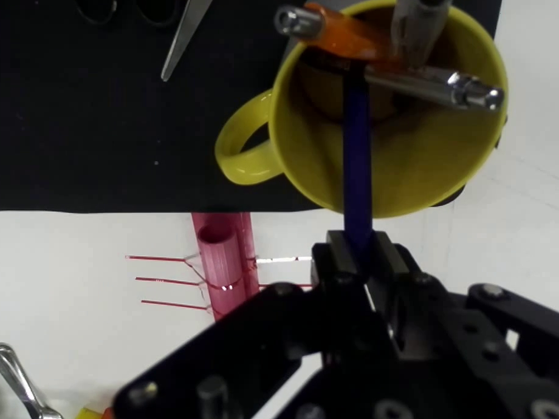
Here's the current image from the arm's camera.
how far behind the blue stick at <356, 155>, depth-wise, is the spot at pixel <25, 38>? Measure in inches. 2.9
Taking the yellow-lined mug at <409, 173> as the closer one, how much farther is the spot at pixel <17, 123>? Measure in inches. 3.4
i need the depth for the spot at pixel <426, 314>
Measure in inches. 4.1
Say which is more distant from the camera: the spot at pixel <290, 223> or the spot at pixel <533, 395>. spot at pixel <290, 223>
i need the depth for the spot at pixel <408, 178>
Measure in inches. 7.3
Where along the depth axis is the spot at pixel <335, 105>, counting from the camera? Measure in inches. 9.2
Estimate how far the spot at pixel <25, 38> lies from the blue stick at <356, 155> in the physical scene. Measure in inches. 8.2
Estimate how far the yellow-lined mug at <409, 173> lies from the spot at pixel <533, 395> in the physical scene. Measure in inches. 4.9
